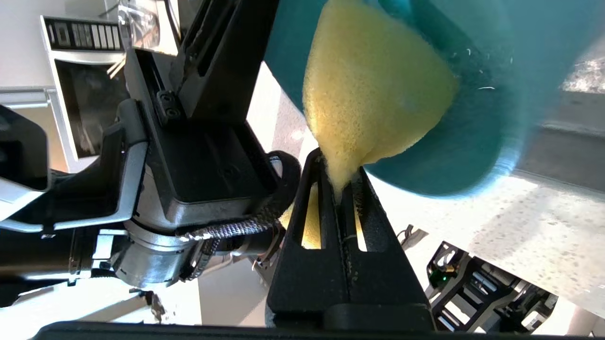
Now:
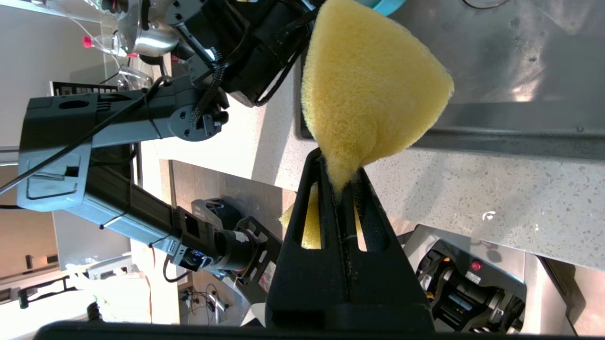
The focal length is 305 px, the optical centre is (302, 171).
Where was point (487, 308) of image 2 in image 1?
[512, 290]
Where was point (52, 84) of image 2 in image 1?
[43, 20]
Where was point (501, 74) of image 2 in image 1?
out of view
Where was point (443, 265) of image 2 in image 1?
hidden
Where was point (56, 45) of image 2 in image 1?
out of view
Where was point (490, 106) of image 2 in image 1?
[603, 98]
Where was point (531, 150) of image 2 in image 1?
out of view
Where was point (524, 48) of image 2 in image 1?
out of view
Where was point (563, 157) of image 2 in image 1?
out of view
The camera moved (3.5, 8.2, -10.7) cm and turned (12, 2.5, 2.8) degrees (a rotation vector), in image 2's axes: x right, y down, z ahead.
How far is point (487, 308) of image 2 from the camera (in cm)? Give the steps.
In image 1: (512, 290)
Lens distortion: small
Corrected for the turn = (512, 290) rotated by (-12, -2.5, -2.8) degrees = (522, 355)
Shift in y = 355 − 308 = 47 px
Pixels from centre = 355 − 171 = 184 px
Depth = (focal length × move down − pixels from centre × move ahead) / shift = (305 × 8.2 − 184 × (-10.7)) / 47 = (2501 − (-1968.8)) / 47 = 4469.8 / 47 = 95.1 cm
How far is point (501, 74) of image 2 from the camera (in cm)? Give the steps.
In image 1: out of view, so can't triangulate
Depth ≈ 48.5 cm
